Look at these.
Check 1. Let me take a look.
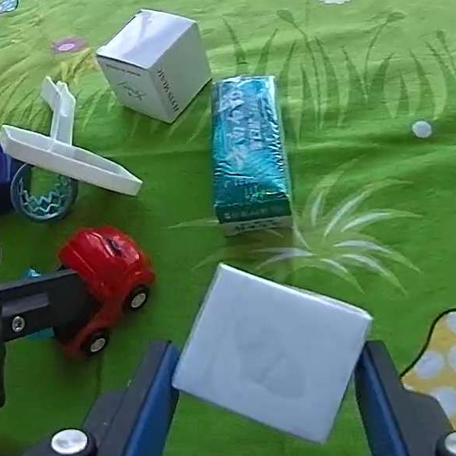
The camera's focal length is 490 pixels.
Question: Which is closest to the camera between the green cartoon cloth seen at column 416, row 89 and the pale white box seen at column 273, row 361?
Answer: The pale white box.

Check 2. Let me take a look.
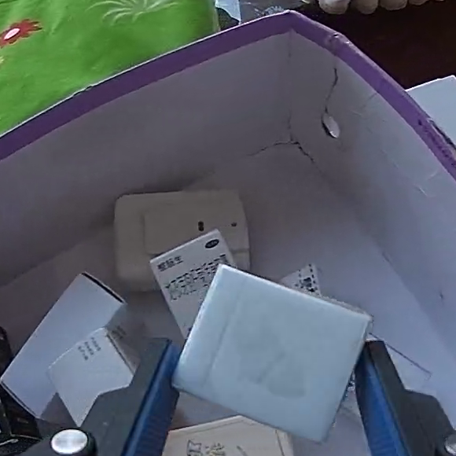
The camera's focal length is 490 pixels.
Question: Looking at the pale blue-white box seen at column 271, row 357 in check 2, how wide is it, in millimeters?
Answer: 39 mm.

